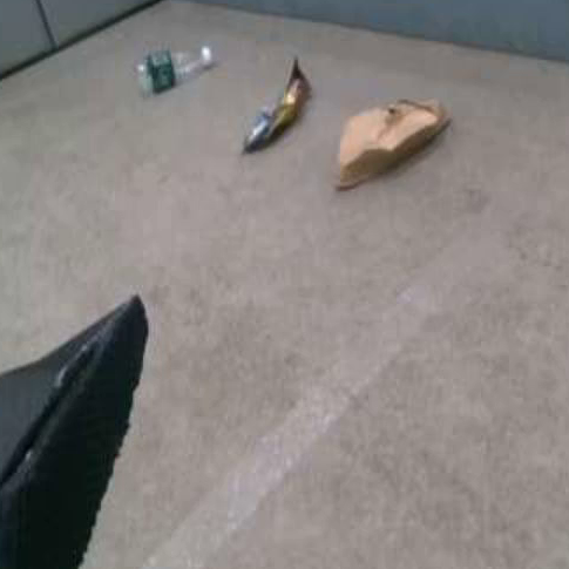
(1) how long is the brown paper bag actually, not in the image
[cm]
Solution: 17.2 cm
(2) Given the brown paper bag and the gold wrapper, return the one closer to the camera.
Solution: the brown paper bag
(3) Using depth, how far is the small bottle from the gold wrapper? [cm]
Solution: 42.1 cm
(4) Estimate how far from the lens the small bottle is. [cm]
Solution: 124.3 cm
